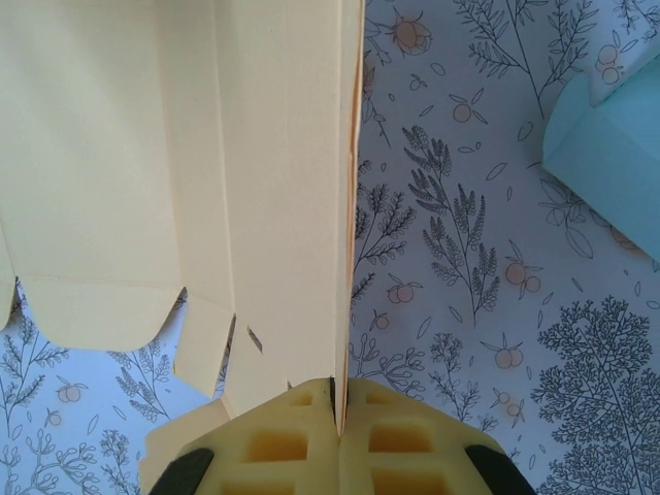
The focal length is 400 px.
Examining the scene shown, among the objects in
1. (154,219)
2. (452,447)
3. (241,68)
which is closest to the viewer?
(452,447)

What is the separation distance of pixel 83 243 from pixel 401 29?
20.7 centimetres

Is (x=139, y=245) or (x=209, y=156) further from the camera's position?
(x=139, y=245)

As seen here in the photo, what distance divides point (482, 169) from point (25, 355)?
0.279 metres

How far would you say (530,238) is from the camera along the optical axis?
0.213m

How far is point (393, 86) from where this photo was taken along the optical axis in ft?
0.683

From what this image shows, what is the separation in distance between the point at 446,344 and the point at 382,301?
0.043 m

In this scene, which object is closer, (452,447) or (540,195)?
(452,447)

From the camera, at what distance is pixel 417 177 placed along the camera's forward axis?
21.3 cm

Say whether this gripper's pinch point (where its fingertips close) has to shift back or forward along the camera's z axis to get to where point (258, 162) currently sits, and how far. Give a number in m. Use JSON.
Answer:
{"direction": "forward", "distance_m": 0.067}

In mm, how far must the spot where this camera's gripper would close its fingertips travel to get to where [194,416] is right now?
135

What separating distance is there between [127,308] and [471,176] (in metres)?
0.204

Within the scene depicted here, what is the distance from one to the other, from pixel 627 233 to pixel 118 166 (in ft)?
0.886

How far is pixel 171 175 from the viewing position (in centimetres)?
21.4

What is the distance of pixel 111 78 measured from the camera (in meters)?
0.203

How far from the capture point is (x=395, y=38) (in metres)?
0.206

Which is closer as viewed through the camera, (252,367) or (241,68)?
(241,68)

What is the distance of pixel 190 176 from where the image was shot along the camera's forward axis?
0.686 ft

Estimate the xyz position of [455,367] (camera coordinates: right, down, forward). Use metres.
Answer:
(0.068, 0.067, 0.223)

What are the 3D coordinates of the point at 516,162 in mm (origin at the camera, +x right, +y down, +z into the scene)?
(96, -44, 210)

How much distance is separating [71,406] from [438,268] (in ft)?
0.747

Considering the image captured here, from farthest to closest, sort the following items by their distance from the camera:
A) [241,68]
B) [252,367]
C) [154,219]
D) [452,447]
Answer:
[154,219]
[252,367]
[241,68]
[452,447]

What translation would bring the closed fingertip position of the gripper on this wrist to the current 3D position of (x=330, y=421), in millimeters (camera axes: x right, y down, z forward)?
(-2, -5, -23)

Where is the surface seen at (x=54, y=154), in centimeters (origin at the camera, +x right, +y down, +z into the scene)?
(-14.8, -4.9, 21.1)

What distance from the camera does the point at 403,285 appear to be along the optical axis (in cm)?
21.9

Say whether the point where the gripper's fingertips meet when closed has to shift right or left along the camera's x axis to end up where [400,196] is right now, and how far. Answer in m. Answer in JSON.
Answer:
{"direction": "right", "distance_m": 0.035}

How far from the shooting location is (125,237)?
221 millimetres
